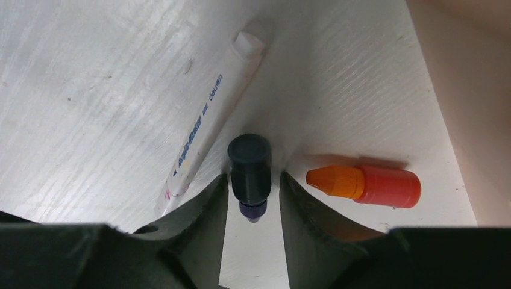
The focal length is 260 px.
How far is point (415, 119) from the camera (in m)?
0.125
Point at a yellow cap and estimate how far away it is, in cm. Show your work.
Pixel: (337, 180)
Edges: (306, 176), (363, 184)
Apparent size = √((363 − 306)² + (184 − 176)²) = 58 px
Real size ≈ 2.9 cm
Distance from the camera = focal length × real size ÷ apparent size = 260 × 2.9 ÷ 58 = 13.0 cm
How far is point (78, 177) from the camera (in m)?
0.147
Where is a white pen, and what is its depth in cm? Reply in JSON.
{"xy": [241, 58], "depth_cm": 9.7}
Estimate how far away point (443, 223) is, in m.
0.187
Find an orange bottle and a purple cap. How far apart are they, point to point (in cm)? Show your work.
Orange bottle: at (373, 185), depth ≈ 13.2 cm
Purple cap: at (252, 212), depth ≈ 14.4 cm
Offset in the image plane ≈ 6.4 cm
Depth offset = 14.4 − 13.2 = 1.2 cm
Distance = √(offset in the image plane² + depth offset²) = √(6.4² + 1.2²) = 6.5 cm
